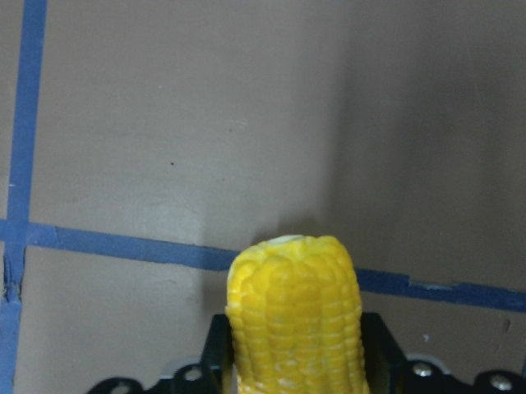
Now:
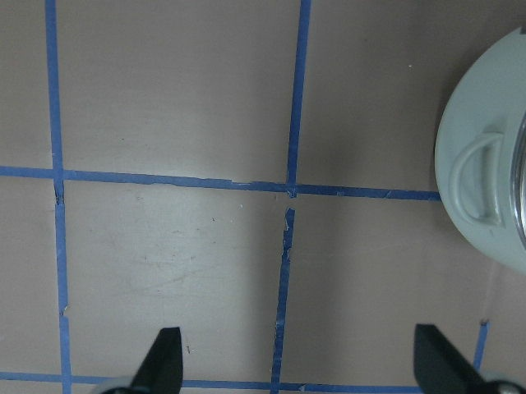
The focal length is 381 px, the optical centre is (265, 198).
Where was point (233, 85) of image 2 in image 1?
[439, 59]
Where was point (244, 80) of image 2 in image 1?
[467, 48]
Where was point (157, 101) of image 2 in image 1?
[262, 83]
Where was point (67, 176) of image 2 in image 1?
[34, 238]
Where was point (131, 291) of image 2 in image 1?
out of view
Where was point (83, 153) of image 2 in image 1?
[78, 190]
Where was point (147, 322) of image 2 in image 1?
out of view
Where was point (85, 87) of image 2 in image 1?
[102, 40]
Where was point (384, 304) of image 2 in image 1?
out of view
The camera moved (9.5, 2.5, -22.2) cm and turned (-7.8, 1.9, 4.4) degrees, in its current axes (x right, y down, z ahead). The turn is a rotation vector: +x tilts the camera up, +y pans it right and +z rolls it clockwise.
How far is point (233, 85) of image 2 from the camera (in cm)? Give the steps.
Match in image 1: (439, 59)
Lens distortion: small
With the camera's turn undone = (439, 59) rotated by (7.8, -1.9, -4.4) degrees = (421, -14)
Disparity in x = 421 − 233 = 188 px
Pixels from centre = 421 − 265 = 156 px
Depth = (focal length × move right − pixels from centre × move ahead) ÷ disparity = (381 × 9.5 − 156 × (-22.2)) ÷ 188 = (3619.5 − (-3463.2)) ÷ 188 = 7082.7 ÷ 188 = 37.7 cm
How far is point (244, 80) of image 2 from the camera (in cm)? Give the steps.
Match in image 1: (467, 48)
Lens distortion: small
With the camera's turn undone = (467, 48) rotated by (7.8, -1.9, -4.4) degrees = (450, -28)
Disparity in x = 450 − 244 = 206 px
Pixels from centre = 450 − 265 = 185 px
Depth = (focal length × move right − pixels from centre × move ahead) ÷ disparity = (381 × 9.5 − 185 × (-22.2)) ÷ 206 = (3619.5 − (-4107)) ÷ 206 = 7726.5 ÷ 206 = 37.5 cm
